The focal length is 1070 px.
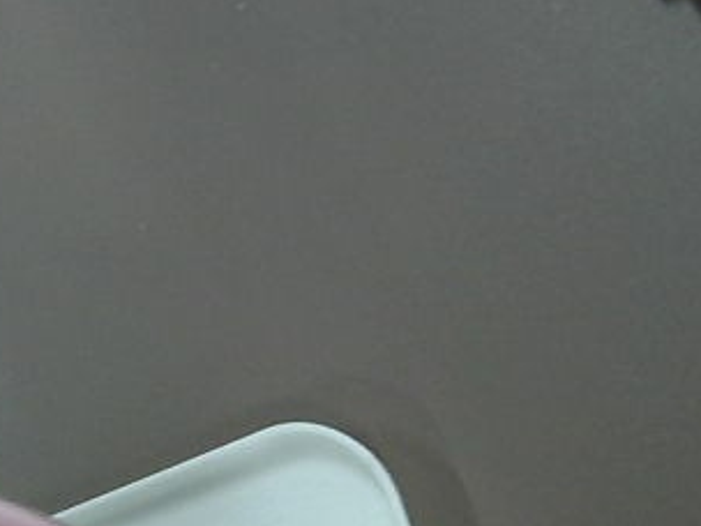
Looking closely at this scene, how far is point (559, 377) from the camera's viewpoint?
1.047 feet

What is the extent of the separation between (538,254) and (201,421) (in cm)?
12.5

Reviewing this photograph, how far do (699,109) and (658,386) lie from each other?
0.078 m

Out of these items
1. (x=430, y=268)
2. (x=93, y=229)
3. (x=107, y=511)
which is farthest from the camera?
(x=93, y=229)

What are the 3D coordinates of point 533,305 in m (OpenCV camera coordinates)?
(0.054, 0.013, 0.325)

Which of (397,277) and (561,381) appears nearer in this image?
(561,381)

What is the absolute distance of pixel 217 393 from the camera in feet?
1.182

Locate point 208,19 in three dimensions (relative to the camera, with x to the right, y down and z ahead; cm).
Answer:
(-5.0, -8.6, 38.2)

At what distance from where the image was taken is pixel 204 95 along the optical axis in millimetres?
378

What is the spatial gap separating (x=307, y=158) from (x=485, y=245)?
6.8 cm

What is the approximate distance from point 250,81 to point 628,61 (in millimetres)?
123

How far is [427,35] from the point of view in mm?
350

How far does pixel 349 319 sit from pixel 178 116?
0.327 feet

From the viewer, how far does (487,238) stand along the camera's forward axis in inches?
13.12

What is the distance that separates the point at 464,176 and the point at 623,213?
4.9cm

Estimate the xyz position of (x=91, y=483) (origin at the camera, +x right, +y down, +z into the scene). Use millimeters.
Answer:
(-94, 80, 375)

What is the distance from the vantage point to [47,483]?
381mm

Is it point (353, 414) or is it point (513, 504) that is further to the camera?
point (353, 414)

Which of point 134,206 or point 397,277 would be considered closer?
point 397,277

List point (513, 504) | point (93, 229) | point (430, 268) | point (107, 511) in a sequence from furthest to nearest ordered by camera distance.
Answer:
point (93, 229), point (107, 511), point (430, 268), point (513, 504)

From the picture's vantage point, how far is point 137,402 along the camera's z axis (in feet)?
1.219

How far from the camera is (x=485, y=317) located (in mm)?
330

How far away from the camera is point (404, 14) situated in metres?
0.354
